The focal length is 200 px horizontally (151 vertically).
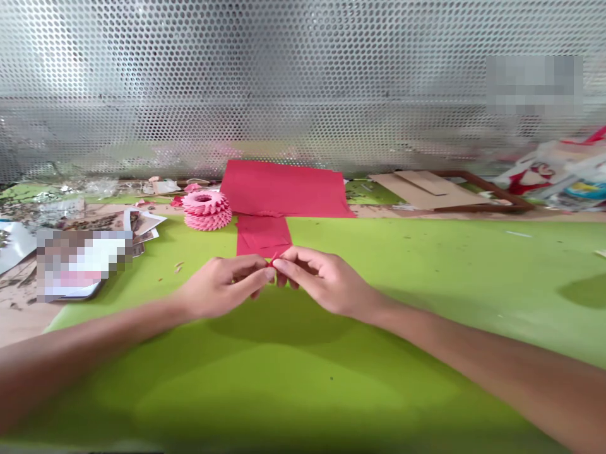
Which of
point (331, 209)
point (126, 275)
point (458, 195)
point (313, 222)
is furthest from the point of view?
point (458, 195)

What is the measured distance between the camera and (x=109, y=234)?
588 millimetres

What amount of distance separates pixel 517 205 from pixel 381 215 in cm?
34.3

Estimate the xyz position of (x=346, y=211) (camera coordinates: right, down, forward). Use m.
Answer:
(0.095, -0.049, 0.532)

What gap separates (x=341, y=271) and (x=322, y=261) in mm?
23

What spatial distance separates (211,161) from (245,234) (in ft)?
1.753

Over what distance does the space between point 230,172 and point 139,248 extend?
333mm

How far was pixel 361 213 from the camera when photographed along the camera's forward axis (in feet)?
1.789

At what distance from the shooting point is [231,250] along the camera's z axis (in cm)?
34.8

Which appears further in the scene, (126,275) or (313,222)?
(313,222)

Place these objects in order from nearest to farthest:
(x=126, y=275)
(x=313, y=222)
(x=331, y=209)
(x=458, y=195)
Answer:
(x=126, y=275) → (x=313, y=222) → (x=331, y=209) → (x=458, y=195)

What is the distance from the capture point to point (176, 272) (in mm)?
281

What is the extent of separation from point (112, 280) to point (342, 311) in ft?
1.059

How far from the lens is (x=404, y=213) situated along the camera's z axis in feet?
1.886

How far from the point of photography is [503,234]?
1.805ft

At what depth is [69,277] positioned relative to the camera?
209 mm

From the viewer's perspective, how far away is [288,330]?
0.250 meters

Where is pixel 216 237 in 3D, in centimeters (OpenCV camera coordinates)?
(-16.9, 2.8, 37.0)

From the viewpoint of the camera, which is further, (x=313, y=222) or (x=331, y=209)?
(x=331, y=209)

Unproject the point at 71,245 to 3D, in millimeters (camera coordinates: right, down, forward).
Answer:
(-432, 49, 275)

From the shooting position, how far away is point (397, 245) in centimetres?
44.7

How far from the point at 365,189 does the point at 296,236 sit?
1.127 feet

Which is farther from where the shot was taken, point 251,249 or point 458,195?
point 458,195
